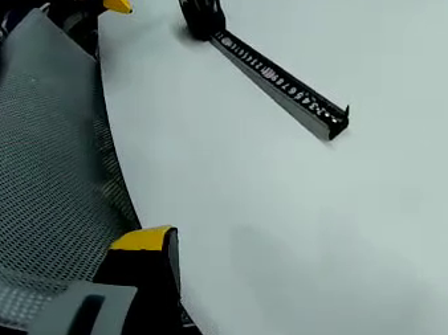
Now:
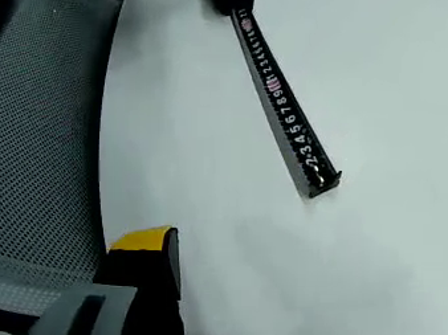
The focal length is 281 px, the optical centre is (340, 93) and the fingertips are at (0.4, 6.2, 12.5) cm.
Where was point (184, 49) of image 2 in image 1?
[176, 73]
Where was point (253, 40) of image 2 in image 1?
[238, 50]
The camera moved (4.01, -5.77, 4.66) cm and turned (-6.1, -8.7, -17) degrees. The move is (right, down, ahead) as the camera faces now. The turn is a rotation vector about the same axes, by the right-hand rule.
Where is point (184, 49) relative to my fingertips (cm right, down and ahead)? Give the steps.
Match in image 1: (176, 73)
Lens distortion: large, but it has little effect on this depth
With the camera's turn undone = (176, 73) rotated by (6.1, 8.7, 17) degrees = (242, 6)
Disparity in x = 242 - 184 = 58 px
Pixels from centre = 242 - 340 = -98 px
Depth = (focal length * move right - pixels from centre * move ahead) / disparity = (281 * 4.01 - (-98) * 4.66) / 58 = (1126.81 - (-456.68)) / 58 = 1583.49 / 58 = 27.3 cm
Right of the camera: about -17.1 cm
Down from the camera: about -4.9 cm
Offset = (right, down, depth) - fingertips = (-17.1, -4.9, 27.3) - (0.4, 6.2, 12.5) = (-17.5, -11.1, 14.8) cm
If I closed now, would that point be between the fingertips? no
